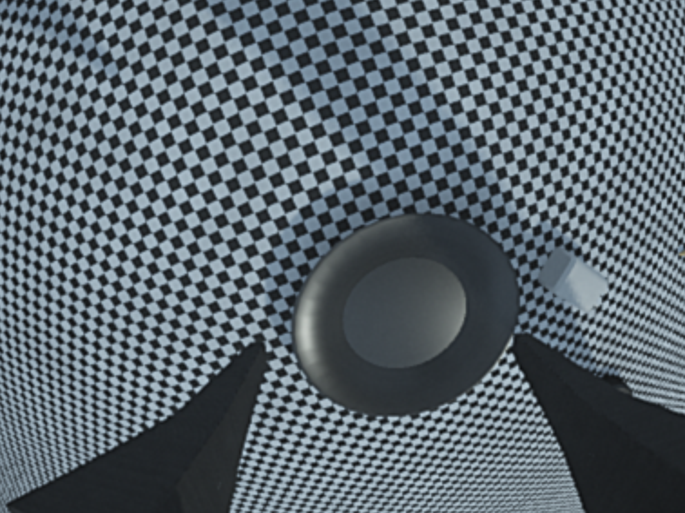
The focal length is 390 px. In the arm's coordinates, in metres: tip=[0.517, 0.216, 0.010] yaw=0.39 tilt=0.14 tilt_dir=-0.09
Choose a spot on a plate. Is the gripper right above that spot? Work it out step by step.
Plate: at (405, 314)
Where the gripper would land: (353, 242)
Error right in the image ≈ 0.035 m
Error up in the image ≈ -0.058 m
Image right, in the arm's axes = (cos(yaw), sin(yaw)) = (cos(0.39), sin(0.39)) = (0.925, 0.380)
Image up, in the arm's axes = (-sin(yaw), cos(yaw)) = (-0.380, 0.925)
Move = error right × image right + error up × image up = 0.035 × (0.925, 0.380) + (-0.058) × (-0.380, 0.925) = (0.054, -0.040) m
Goal = tip + move = (0.517, 0.216) + (0.054, -0.040) = (0.571, 0.176) m
Length of the move = √(0.054² + (-0.040)²) = 0.067 m
Lined up (within 0.02 m)? 0.067 ≥ 0.02, so no
